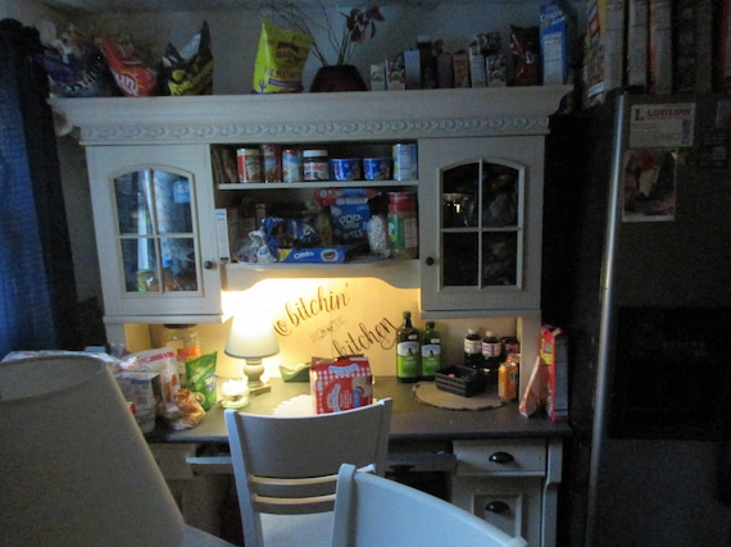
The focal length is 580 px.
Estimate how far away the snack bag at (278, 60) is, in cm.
175.7
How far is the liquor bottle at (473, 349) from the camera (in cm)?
216.2
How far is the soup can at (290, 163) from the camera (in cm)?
185.1
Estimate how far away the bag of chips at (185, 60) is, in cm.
175.9
